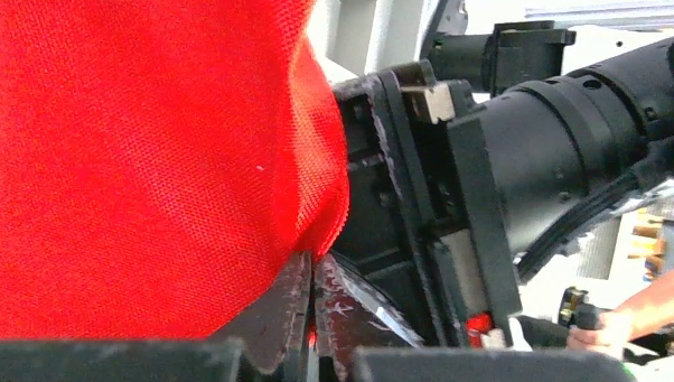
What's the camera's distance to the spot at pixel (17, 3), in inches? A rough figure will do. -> ~5 inches.
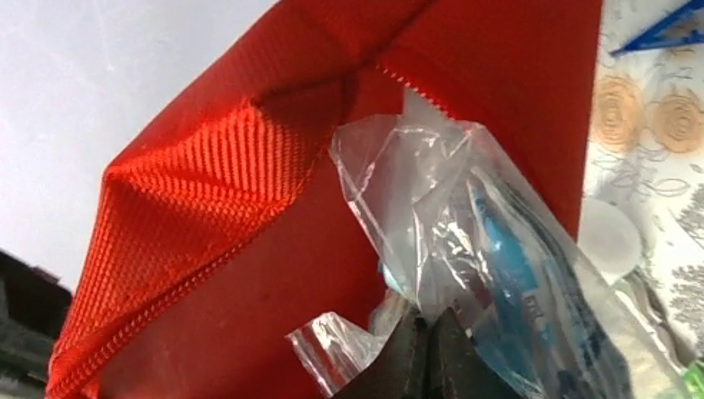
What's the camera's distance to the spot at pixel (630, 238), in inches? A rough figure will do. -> ~12 inches.
